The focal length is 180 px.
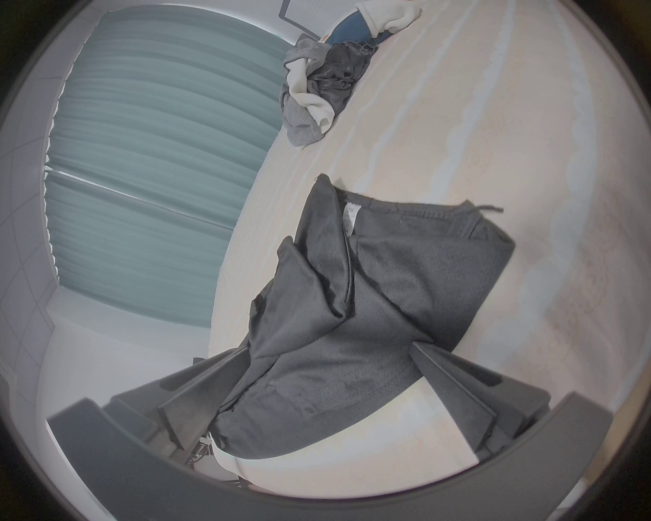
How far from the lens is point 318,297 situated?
0.124m

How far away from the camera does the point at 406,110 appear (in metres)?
0.126

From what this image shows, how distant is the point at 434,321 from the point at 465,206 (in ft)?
0.203

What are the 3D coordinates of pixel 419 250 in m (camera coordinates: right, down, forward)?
(0.053, -0.006, 0.091)

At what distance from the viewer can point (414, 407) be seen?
0.069 m

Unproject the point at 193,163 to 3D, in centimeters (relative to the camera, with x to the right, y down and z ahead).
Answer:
(-107.8, -79.3, 111.4)

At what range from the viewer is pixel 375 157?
147mm

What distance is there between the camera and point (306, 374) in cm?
12.8

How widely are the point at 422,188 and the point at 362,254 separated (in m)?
0.061

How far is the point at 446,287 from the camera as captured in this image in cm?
7.5

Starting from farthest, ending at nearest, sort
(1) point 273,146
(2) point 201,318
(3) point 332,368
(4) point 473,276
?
1. (2) point 201,318
2. (1) point 273,146
3. (3) point 332,368
4. (4) point 473,276

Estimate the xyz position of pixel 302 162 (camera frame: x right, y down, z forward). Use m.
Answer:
(-0.044, -0.191, 0.315)

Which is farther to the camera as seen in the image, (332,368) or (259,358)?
(259,358)

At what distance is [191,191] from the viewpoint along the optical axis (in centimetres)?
123.5

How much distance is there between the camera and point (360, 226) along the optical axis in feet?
0.459

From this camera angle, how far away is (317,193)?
17.6 centimetres

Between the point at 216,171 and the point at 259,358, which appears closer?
the point at 259,358

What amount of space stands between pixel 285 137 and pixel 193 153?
106.0cm

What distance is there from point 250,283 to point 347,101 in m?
0.412

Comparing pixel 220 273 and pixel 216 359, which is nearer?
pixel 216 359

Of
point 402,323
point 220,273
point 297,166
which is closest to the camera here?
point 402,323

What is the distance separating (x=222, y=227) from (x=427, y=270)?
180.7 cm

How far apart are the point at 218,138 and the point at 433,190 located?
1.635 m
